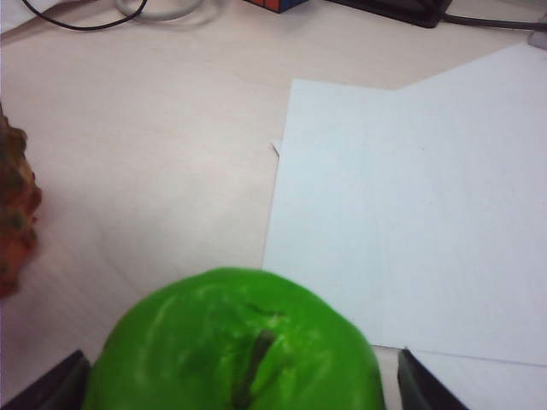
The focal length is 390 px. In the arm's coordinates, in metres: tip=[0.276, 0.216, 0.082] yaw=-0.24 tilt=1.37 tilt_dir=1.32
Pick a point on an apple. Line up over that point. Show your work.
Apple: at (231, 342)
Spot straight below the gripper: (242, 354)
Gap right in the image ≈ -0.002 m
Gap up in the image ≈ -0.001 m
Image right, in the arm's axes = (cos(yaw), sin(yaw)) = (cos(-0.24), sin(-0.24)) = (0.971, -0.238)
Image up, in the arm's axes = (-sin(yaw), cos(yaw)) = (0.238, 0.971)
Move = gap right × image right + gap up × image up = -0.002 × (0.971, -0.238) + (-0.001) × (0.238, 0.971) = (-0.002, 0.000) m
New position = tip + move = (0.276, 0.216) + (-0.002, 0.000) = (0.274, 0.216) m
Distance to move = √((-0.002)² + 0.000²) = 0.002 m
Already lined up (within 0.02 m)? 0.002 < 0.02, so yes
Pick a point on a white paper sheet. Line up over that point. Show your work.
White paper sheet: at (419, 213)
Spot straight below the gripper: (242, 354)
Gap right in the image ≈ 0.087 m
Gap up in the image ≈ 0.110 m
Image right, in the arm's axes = (cos(yaw), sin(yaw)) = (cos(-0.24), sin(-0.24)) = (0.971, -0.238)
Image up, in the arm's axes = (-sin(yaw), cos(yaw)) = (0.238, 0.971)
Move = gap right × image right + gap up × image up = 0.087 × (0.971, -0.238) + 0.110 × (0.238, 0.971) = (0.111, 0.086) m
New position = tip + move = (0.276, 0.216) + (0.111, 0.086) = (0.387, 0.302) m
Distance to move = √(0.111² + 0.086²) = 0.140 m
Already lined up (within 0.02 m)? 0.140 ≥ 0.02, so no
